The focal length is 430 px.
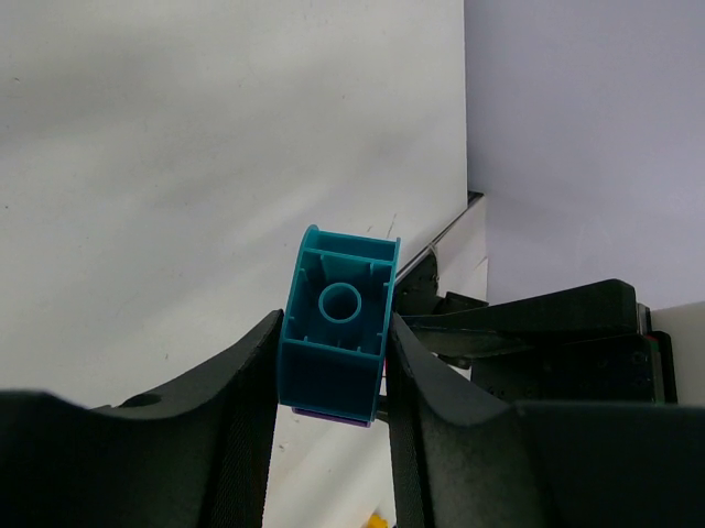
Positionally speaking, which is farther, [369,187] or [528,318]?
[369,187]

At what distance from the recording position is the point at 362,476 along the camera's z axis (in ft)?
2.189

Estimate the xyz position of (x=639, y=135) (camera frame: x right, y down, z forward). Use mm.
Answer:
(383, -174, 566)

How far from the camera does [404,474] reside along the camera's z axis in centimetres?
7.9

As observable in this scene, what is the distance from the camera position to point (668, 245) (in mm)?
615

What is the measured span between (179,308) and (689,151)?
62.8 cm

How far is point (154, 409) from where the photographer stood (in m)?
0.066

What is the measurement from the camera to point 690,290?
2.067 feet

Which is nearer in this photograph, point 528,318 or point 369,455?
point 528,318

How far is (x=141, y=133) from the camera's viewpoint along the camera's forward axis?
28.8 centimetres

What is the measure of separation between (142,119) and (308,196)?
17.5 cm

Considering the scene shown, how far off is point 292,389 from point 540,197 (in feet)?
2.204

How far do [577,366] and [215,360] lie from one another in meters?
0.158

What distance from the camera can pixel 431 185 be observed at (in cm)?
62.0

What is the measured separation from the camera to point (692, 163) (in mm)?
546

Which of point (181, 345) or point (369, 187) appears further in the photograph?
point (369, 187)

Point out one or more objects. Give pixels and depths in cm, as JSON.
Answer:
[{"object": "top teal brick", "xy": [336, 331], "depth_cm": 13.2}]

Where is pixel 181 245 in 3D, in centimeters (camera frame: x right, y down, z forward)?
(-13.0, -1.6, 33.0)
